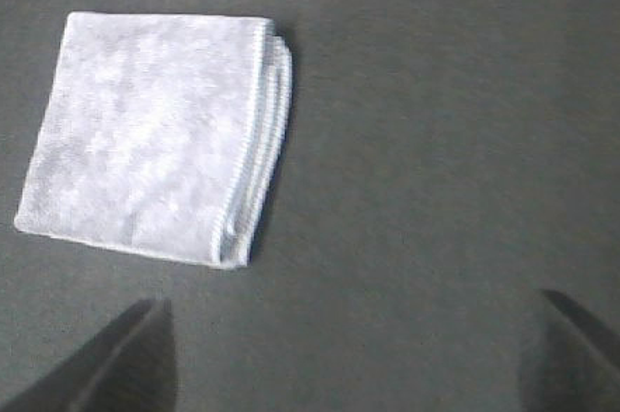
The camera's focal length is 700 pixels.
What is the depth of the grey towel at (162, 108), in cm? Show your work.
Real size ~ 16.0 cm
Edges: (133, 253), (181, 15)
Size in the image = sqrt((181 - 133)**2 + (253 - 15)**2) = 243 px
Depth = focal length * real size / size in the image = 700 * 16.0 / 243 = 46.1 cm
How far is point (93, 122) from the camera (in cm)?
47.6
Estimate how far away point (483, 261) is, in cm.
40.3
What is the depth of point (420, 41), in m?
0.442
